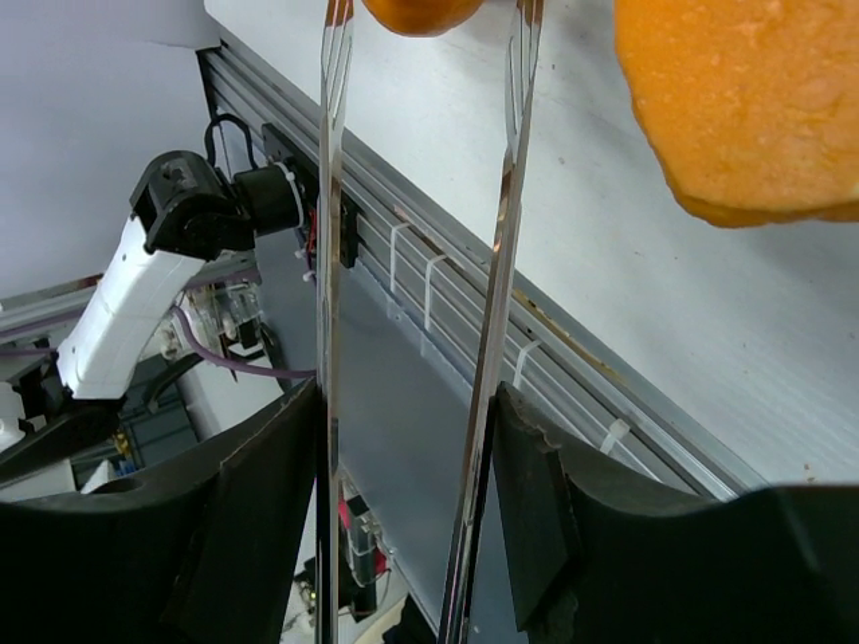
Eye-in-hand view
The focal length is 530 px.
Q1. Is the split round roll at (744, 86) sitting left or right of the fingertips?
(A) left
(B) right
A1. (B)

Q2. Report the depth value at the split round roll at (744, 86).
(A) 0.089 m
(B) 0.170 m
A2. (A)

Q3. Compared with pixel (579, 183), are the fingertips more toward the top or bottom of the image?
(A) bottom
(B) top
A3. (A)

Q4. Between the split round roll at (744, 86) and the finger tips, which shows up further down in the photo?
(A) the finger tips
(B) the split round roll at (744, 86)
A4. (A)

